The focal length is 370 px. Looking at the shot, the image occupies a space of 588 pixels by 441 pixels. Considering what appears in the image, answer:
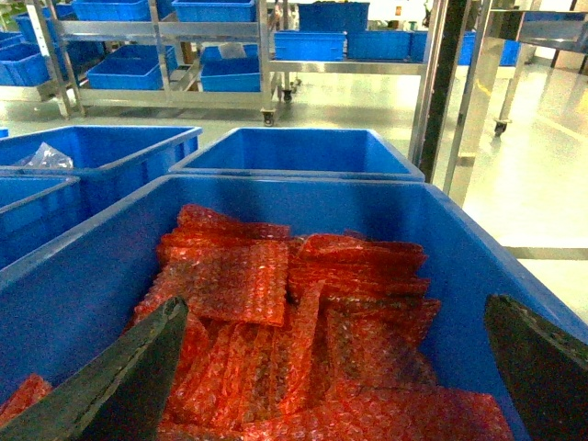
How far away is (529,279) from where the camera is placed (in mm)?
243

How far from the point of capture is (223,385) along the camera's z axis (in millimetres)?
256

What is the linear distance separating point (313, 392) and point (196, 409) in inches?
3.33

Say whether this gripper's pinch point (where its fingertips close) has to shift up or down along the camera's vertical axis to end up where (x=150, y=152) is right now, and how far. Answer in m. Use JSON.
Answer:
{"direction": "up", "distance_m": 0.151}

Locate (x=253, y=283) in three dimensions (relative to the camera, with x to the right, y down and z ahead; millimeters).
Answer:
(-45, 54, 353)

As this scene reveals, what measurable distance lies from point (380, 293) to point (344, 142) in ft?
1.999

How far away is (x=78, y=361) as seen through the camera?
279 mm

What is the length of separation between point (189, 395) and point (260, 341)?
0.239ft

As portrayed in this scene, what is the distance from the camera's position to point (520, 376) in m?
0.087

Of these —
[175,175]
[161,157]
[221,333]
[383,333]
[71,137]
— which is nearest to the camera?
[221,333]

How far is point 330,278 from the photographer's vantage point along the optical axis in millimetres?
374

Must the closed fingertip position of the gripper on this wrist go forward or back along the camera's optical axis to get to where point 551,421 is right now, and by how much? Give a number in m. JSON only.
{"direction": "back", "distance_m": 0.023}

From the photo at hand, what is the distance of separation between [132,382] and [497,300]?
90mm

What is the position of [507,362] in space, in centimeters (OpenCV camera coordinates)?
(5.1, 3.4, 9.1)

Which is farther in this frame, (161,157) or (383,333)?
(161,157)

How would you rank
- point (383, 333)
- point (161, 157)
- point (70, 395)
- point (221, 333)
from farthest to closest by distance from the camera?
point (161, 157) → point (383, 333) → point (221, 333) → point (70, 395)

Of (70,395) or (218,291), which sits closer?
(70,395)

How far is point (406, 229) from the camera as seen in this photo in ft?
1.562

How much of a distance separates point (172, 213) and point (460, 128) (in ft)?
1.852

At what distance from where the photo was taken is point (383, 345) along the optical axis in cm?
32.9

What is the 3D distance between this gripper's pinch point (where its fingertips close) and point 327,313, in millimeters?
262

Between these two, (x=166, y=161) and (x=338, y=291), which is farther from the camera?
(x=166, y=161)

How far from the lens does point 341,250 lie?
1.264 ft

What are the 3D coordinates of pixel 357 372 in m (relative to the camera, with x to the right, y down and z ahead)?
(0.045, 0.116, 0.291)

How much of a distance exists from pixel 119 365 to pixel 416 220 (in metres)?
0.428

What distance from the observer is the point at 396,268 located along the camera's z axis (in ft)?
1.295

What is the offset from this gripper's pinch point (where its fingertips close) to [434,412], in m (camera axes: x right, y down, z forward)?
(0.076, 0.096, 0.132)
